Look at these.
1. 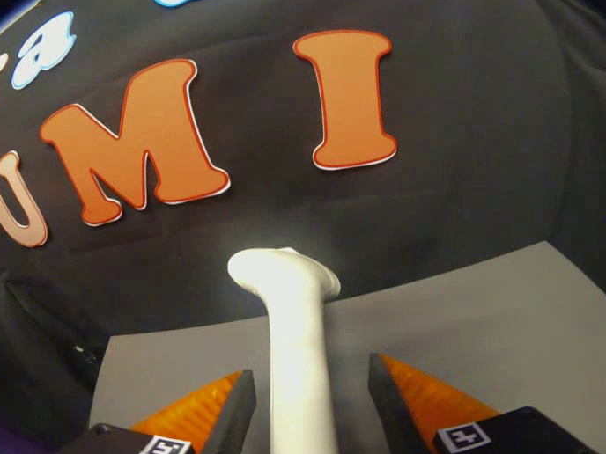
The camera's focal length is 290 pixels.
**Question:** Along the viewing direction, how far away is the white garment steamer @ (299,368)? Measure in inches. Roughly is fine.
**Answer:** 6

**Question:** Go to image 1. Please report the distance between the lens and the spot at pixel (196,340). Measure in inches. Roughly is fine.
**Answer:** 9

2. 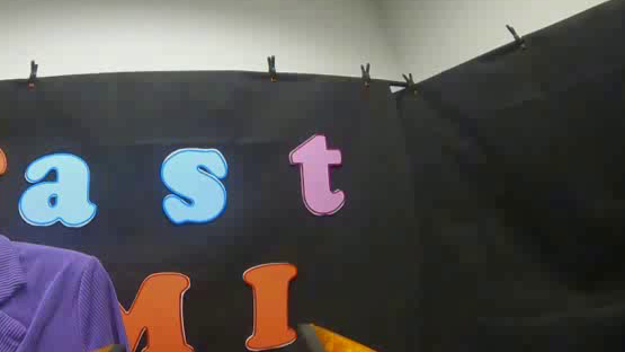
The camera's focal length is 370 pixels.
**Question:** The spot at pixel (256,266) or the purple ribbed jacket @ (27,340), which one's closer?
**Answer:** purple ribbed jacket @ (27,340)

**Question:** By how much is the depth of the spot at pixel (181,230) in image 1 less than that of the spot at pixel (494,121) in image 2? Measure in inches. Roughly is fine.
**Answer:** 23

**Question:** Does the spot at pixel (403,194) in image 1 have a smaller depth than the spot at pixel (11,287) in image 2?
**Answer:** nope

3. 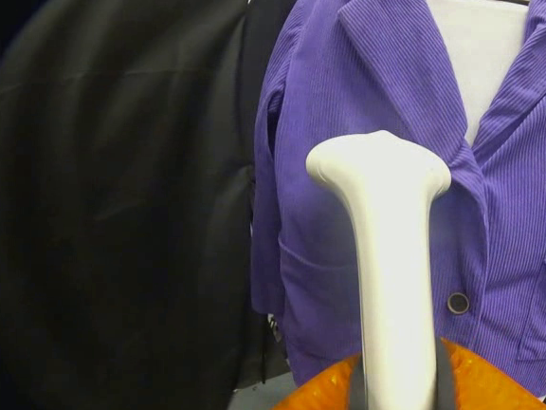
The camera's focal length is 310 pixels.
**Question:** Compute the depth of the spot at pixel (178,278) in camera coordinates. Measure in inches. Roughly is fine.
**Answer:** 39

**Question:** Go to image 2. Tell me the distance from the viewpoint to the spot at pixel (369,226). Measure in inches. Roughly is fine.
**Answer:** 49

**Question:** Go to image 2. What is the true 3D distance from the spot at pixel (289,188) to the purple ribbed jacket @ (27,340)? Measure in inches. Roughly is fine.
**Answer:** 37

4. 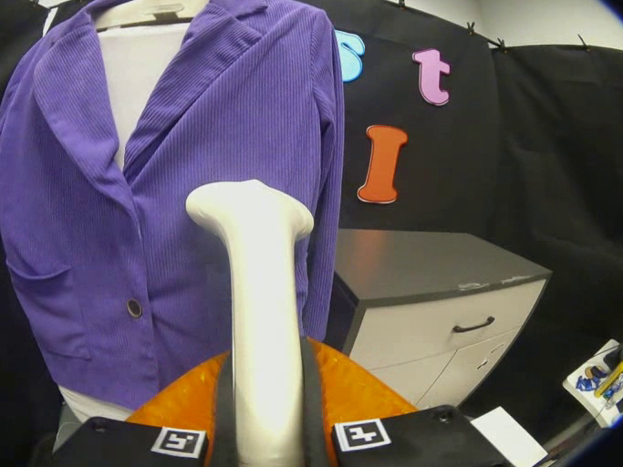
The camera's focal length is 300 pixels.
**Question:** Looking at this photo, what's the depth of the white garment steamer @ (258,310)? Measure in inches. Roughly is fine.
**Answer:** 5

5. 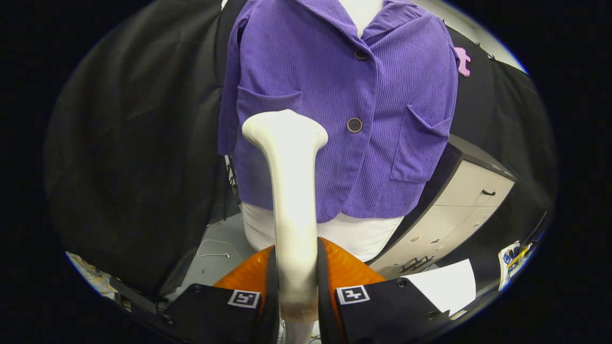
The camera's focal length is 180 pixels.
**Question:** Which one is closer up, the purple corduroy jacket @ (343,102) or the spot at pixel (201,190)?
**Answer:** purple corduroy jacket @ (343,102)

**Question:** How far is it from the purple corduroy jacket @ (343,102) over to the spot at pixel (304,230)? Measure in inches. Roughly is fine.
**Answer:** 8

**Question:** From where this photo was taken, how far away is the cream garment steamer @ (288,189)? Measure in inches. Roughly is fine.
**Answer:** 5

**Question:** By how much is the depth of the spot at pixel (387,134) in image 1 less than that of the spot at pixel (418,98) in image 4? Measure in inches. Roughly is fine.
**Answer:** 19

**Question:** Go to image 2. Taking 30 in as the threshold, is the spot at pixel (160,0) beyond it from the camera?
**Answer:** yep

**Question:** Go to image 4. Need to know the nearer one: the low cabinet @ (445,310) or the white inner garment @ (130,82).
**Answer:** white inner garment

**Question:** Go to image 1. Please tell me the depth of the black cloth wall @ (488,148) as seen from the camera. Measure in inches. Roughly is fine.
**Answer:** 20

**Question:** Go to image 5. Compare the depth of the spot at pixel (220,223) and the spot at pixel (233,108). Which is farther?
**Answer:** spot at pixel (220,223)

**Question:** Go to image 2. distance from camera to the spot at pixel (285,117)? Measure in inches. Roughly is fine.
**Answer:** 48

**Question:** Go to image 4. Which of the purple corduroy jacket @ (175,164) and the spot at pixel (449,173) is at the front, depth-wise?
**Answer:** purple corduroy jacket @ (175,164)

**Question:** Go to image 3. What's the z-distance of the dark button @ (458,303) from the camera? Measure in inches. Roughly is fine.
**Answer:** 10

